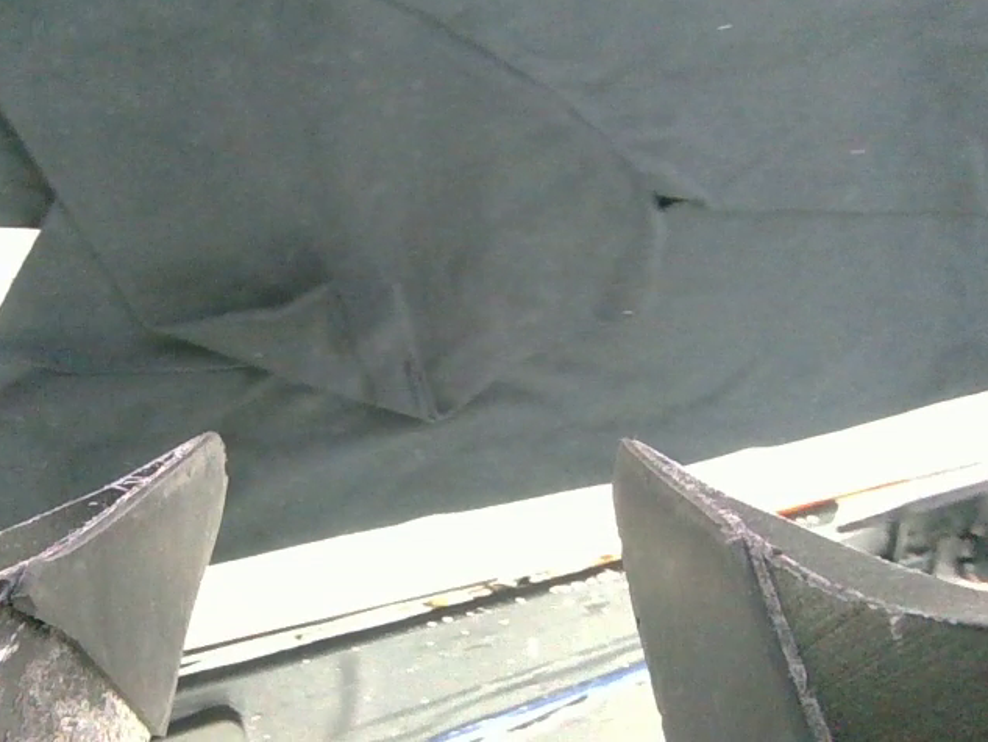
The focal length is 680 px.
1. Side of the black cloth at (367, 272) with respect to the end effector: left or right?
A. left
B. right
A.
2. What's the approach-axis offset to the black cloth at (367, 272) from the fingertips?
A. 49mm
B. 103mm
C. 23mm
B.
